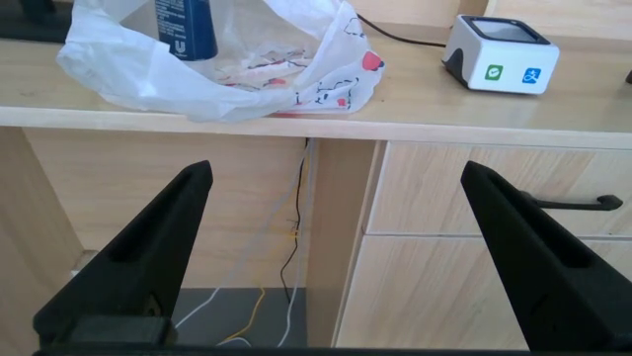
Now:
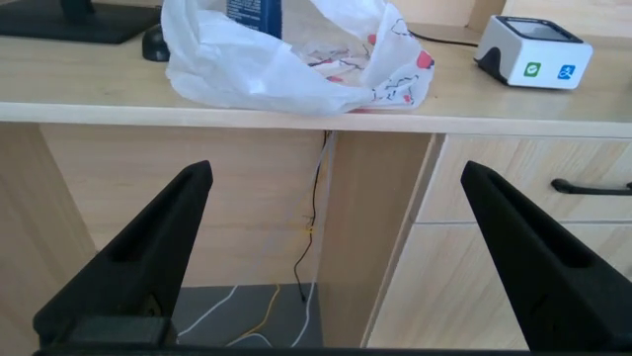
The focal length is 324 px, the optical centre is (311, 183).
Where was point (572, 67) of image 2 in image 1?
[537, 71]
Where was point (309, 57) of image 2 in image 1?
[261, 58]
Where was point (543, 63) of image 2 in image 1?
[505, 66]
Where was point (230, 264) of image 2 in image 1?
[216, 266]
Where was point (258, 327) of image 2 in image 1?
[243, 331]
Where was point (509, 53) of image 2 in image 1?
[470, 55]
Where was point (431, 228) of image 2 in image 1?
[383, 240]
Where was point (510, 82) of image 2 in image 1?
[470, 86]
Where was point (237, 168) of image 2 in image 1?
[218, 170]
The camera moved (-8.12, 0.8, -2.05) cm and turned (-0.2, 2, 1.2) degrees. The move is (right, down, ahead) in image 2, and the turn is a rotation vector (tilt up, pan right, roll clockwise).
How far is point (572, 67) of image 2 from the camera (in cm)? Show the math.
Same point in image 1: (537, 71)
Lens distortion: small
Corrected for the turn = (537, 71) rotated by (0.2, -2, -1.2) degrees = (519, 68)
Disparity in x = 519 - 572 = -53 px
Pixels from centre = 519 - 311 = 208 px
Depth = (focal length * move right - pixels from centre * move ahead) / disparity = (324 * (-8.12) - 208 * (-2.05)) / (-53) = (-2630.88 - (-426.4)) / (-53) = -2204.48 / (-53) = 41.6 cm
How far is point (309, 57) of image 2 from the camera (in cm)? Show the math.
Same point in image 1: (261, 58)
Lens distortion: small
Corrected for the turn = (261, 58) rotated by (0.2, -2, -1.2) degrees = (247, 57)
Disparity in x = 247 - 309 = -62 px
Pixels from centre = 247 - 311 = -64 px
Depth = (focal length * move right - pixels from centre * move ahead) / disparity = (324 * (-8.12) - (-64) * (-2.05)) / (-62) = (-2630.88 - 131.2) / (-62) = -2762.08 / (-62) = 44.5 cm
